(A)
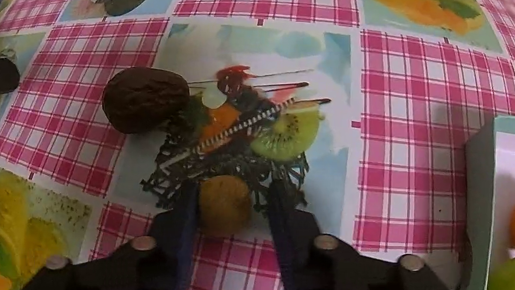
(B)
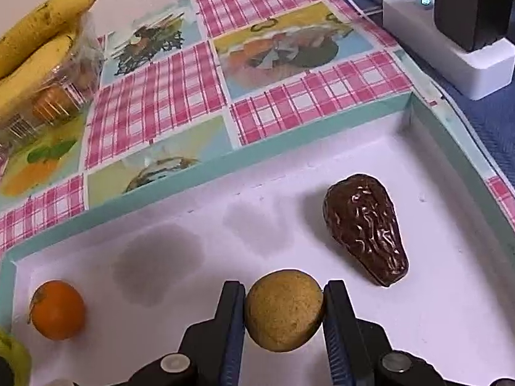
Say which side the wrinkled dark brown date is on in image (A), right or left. Left
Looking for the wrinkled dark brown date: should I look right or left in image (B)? Right
